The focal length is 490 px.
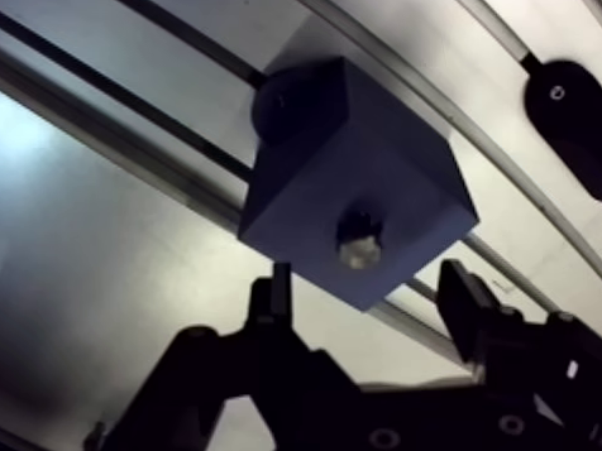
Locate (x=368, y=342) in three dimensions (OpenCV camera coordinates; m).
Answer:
(0.049, 0.085, 0.343)

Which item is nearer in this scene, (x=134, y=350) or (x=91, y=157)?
(x=91, y=157)

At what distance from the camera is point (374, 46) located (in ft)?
0.737

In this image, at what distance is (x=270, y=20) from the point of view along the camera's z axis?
0.214 m

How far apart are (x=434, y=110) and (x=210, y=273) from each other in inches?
6.60

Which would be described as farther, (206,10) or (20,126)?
(20,126)

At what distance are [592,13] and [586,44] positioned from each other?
18 mm

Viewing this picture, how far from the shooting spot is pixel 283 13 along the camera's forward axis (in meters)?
0.212

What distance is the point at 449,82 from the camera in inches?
9.01

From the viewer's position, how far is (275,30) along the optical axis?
0.217 m

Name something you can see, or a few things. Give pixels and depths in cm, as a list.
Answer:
- black oval fixture (583, 129): 22.4 cm
- blue-grey block (345, 163): 18.2 cm
- bolt (359, 243): 18.9 cm

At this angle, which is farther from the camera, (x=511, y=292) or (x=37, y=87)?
(x=511, y=292)

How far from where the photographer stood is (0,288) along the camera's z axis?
32.7 centimetres

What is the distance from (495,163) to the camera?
0.860 ft

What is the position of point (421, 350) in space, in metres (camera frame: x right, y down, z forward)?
(0.090, 0.093, 0.346)

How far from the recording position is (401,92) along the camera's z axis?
0.767ft

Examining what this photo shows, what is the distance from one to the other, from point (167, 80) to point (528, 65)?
190mm

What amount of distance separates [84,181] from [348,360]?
0.228 metres
